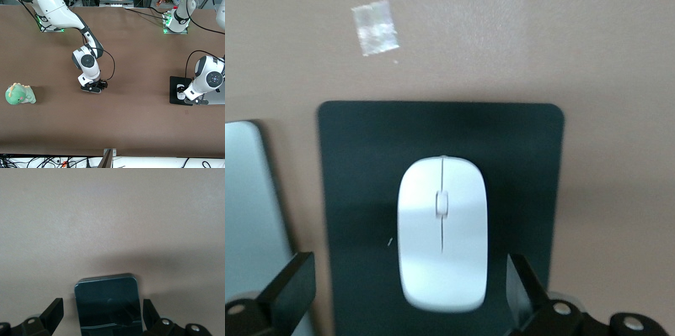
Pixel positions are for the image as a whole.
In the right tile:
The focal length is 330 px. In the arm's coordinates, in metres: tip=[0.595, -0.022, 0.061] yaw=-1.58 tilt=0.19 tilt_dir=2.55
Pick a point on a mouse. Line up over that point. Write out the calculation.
Mouse: at (442, 230)
Spot straight below the gripper: (425, 211)
Error right in the image ≈ 0.011 m
Error up in the image ≈ -0.014 m
Image right, in the arm's axes = (cos(yaw), sin(yaw)) = (cos(-1.58), sin(-1.58)) = (-0.009, -1.000)
Image up, in the arm's axes = (-sin(yaw), cos(yaw)) = (1.000, -0.009)
Move = error right × image right + error up × image up = 0.011 × (-0.009, -1.000) + (-0.014) × (1.000, -0.009) = (-0.014, -0.011) m
Goal = tip + move = (0.595, -0.022) + (-0.014, -0.011) = (0.581, -0.033) m
Distance to move = √((-0.014)² + (-0.011)²) = 0.018 m
Already lined up (within 0.02 m)? 0.018 < 0.02, so yes
